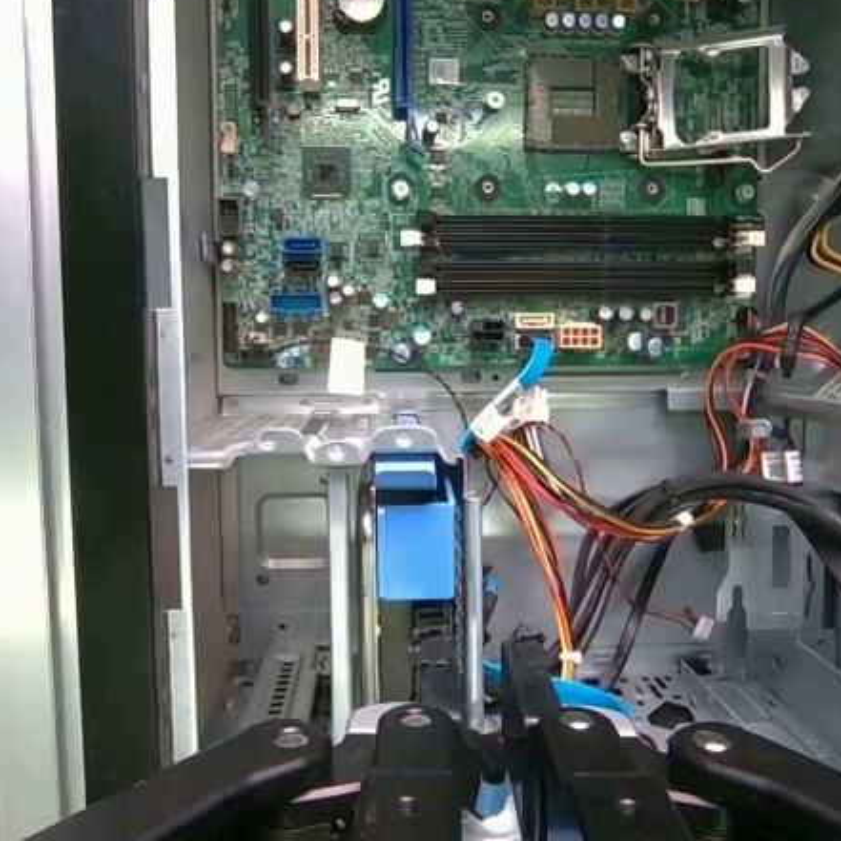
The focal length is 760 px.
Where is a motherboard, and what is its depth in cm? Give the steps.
Pixel: (441, 197)
Endpoints: (216, 147), (714, 147)
Apparent size = 714 − 216 = 498 px
True size ≈ 22.2 cm
Distance = focal length × true size ÷ apparent size = 760 × 22.2 ÷ 498 = 33.9 cm
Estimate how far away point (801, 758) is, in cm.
10.2
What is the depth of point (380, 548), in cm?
20.6
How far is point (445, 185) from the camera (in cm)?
33.9
